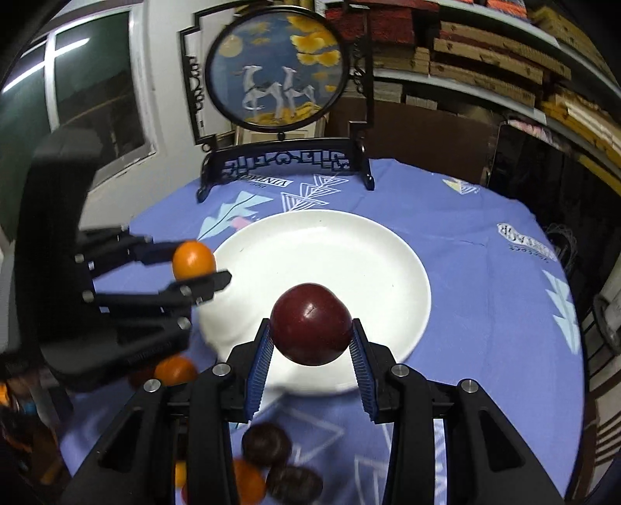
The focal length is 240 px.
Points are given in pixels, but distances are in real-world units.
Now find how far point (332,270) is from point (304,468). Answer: approx. 8.7 in
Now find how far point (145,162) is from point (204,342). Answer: approx. 51.2 in
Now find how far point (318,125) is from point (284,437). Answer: approx. 50.6 in
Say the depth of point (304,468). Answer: approx. 5.1 in
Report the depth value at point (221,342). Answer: approx. 8.1 in
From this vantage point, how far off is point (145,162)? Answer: approx. 39.5 in
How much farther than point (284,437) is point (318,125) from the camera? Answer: approx. 37.5 in
